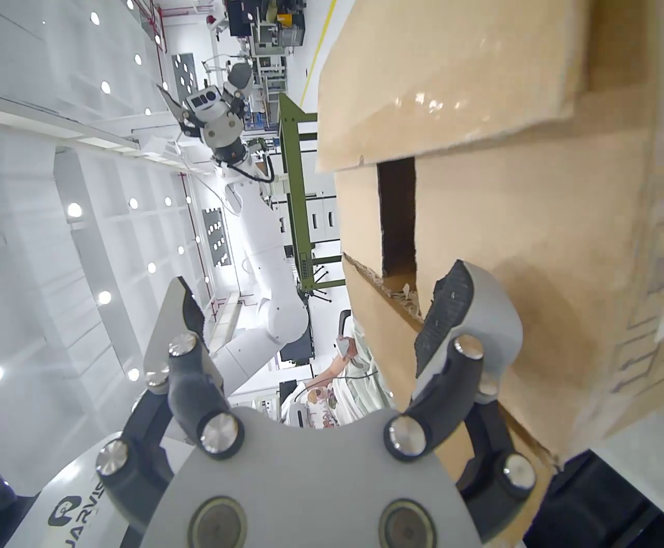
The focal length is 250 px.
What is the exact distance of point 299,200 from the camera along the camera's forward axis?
0.923m

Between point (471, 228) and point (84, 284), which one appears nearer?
point (471, 228)

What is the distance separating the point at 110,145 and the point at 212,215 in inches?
108.03

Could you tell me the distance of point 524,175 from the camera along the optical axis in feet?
0.268

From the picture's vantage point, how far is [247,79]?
0.388 meters

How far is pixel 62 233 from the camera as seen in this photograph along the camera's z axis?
12.235 ft

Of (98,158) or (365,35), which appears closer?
(365,35)

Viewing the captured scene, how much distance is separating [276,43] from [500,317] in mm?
4801

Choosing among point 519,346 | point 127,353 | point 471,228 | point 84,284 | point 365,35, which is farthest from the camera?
point 127,353

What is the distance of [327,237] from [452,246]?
1928mm

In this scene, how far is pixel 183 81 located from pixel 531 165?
7.894 metres

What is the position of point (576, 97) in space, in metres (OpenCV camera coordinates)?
(0.066, -0.044, 0.057)

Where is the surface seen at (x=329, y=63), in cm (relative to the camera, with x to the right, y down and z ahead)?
(0.6, -20.5, 24.3)

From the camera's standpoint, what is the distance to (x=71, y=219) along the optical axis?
3.904 meters

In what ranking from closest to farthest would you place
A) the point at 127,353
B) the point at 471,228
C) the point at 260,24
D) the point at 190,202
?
the point at 471,228 → the point at 260,24 → the point at 127,353 → the point at 190,202

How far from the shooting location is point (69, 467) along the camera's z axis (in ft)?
0.858

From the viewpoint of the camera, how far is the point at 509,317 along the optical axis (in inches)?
2.98

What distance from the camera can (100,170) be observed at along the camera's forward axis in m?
4.463

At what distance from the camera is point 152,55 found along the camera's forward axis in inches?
213.66

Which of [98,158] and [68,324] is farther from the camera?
[98,158]

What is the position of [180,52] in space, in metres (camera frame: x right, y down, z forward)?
(-3.312, -4.914, 5.363)

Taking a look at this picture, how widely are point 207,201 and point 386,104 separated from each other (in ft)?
25.239

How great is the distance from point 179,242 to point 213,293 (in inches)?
67.46
